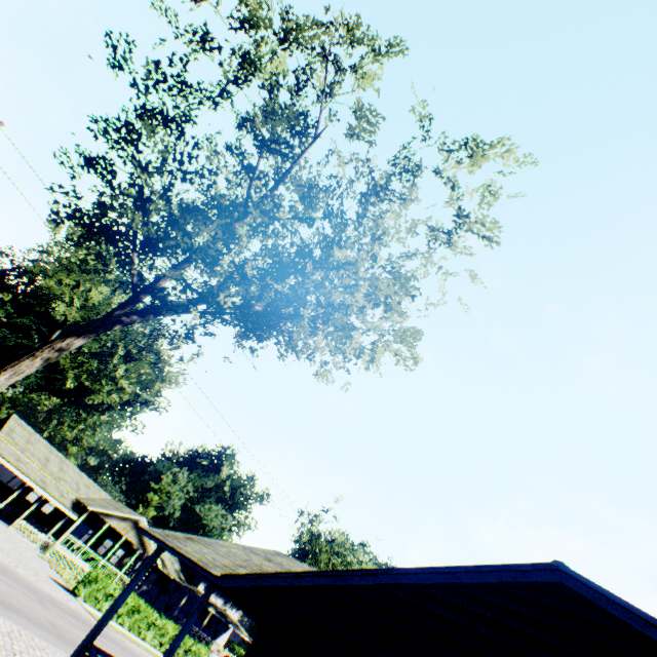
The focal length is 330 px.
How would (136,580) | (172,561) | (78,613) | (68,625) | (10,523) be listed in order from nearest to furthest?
(136,580), (68,625), (78,613), (10,523), (172,561)

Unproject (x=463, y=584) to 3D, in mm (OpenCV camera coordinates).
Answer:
(2172, 4121, 5285)

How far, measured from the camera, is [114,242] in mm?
8664

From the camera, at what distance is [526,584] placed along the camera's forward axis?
495 centimetres

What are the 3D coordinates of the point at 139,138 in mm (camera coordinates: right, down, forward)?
(-4396, -4420, 7625)

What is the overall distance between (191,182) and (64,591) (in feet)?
99.1

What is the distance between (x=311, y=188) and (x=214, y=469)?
81.0 metres

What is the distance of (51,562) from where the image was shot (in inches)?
1155

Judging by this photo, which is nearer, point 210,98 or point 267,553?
point 210,98

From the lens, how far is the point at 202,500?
71688mm

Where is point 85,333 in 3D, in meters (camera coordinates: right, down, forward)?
(-6.73, 0.13, 9.11)

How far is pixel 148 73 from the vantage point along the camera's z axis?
7.83 meters

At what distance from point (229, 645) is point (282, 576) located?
86.2 metres

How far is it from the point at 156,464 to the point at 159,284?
69.8m

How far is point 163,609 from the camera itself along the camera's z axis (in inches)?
1732

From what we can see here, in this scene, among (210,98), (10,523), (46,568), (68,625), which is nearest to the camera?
(210,98)

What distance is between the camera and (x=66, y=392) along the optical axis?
59.9 m

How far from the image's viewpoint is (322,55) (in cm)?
1018

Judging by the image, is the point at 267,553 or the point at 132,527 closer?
the point at 267,553

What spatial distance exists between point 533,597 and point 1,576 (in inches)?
977

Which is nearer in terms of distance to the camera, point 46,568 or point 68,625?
point 68,625

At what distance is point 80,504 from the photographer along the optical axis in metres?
36.2

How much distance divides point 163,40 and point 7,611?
21.7m
